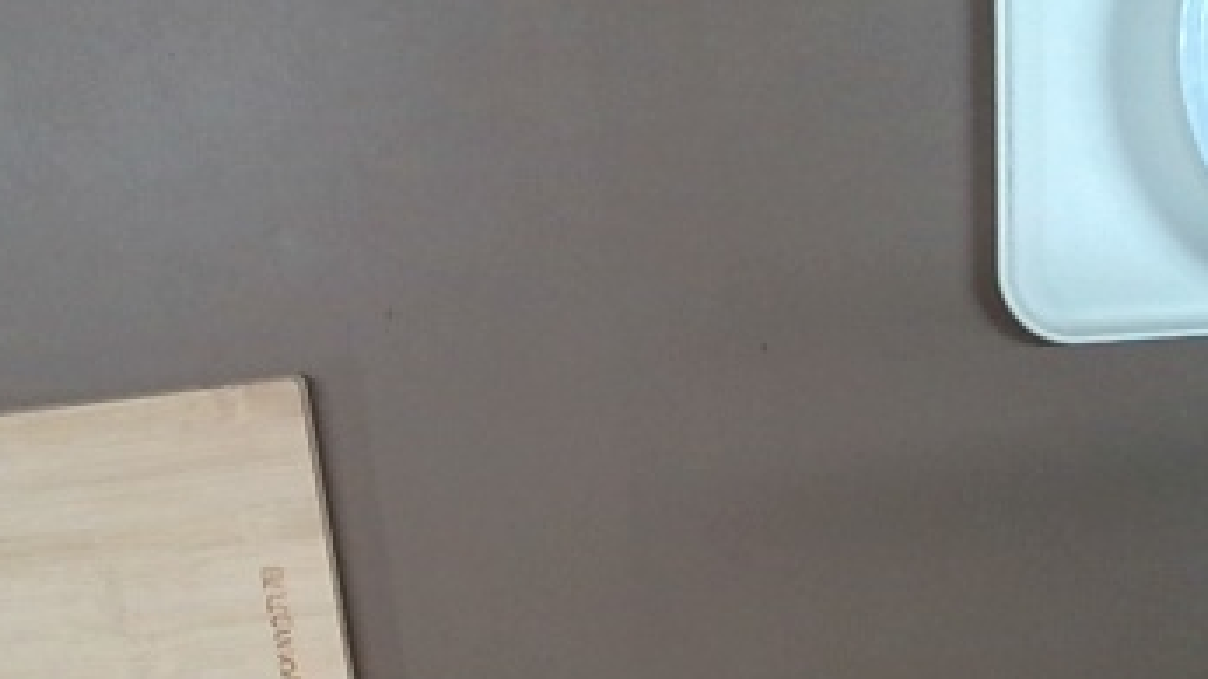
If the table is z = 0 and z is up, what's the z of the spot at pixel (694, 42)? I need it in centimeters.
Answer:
0.0 cm.
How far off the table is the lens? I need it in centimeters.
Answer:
60.3 cm.
